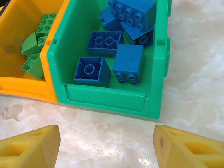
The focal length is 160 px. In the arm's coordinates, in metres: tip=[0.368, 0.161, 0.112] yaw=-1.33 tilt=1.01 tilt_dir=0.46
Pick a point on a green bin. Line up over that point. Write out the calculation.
Green bin: at (105, 98)
Where the gripper would land: (135, 147)
Error right in the picture ≈ -0.020 m
Error up in the picture ≈ 0.045 m
Picture right, in the arm's axes = (cos(yaw), sin(yaw)) = (cos(-1.33), sin(-1.33)) = (0.238, -0.971)
Picture up, in the arm's axes = (-sin(yaw), cos(yaw)) = (0.971, 0.238)
Move = error right * picture right + error up * picture up = -0.020 * (0.238, -0.971) + 0.045 * (0.971, 0.238) = (0.039, 0.030) m
Target = tip + move = (0.368, 0.161) + (0.039, 0.030) = (0.407, 0.191) m
Length of the move = sqrt(0.039^2 + 0.030^2) = 0.049 m
Lined up already (within 0.02 m)? 0.049 >= 0.02, so no
